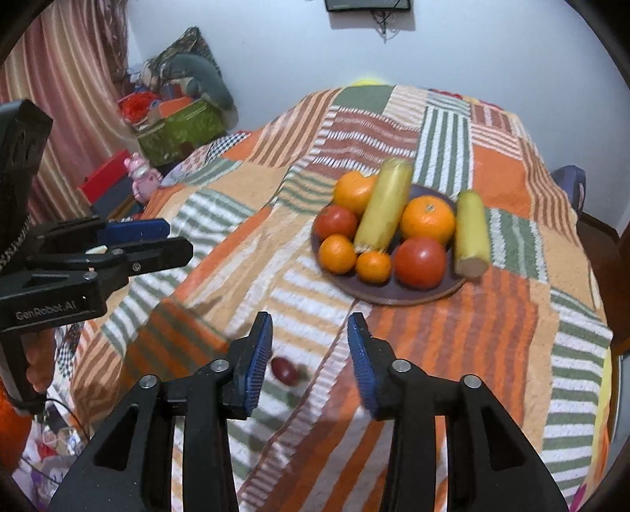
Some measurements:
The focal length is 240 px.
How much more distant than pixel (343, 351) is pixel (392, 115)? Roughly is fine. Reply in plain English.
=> It's 0.22 meters deeper.
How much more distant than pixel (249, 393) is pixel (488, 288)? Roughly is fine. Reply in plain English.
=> It's 0.12 meters deeper.
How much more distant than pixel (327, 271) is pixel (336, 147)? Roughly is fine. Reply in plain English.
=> It's 0.17 meters deeper.
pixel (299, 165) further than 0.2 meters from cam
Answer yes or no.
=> Yes.
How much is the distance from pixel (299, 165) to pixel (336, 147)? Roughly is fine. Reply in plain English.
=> Roughly 0.08 meters.
